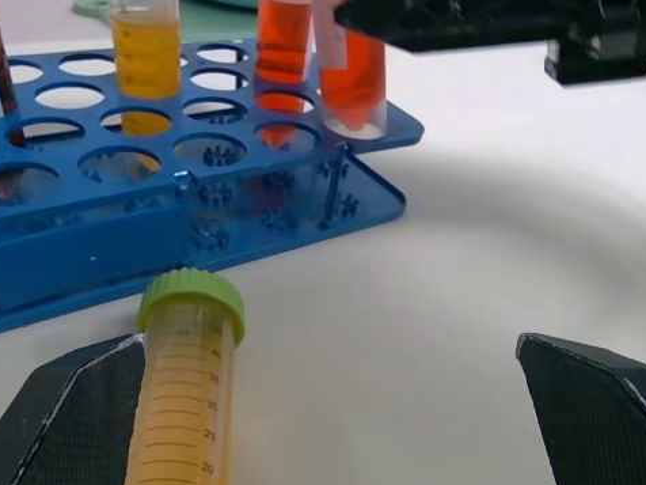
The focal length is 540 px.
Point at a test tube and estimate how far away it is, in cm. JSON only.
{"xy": [352, 59], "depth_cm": 20.8}
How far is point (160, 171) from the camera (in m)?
0.19
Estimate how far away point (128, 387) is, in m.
0.09
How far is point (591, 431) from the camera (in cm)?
7.8
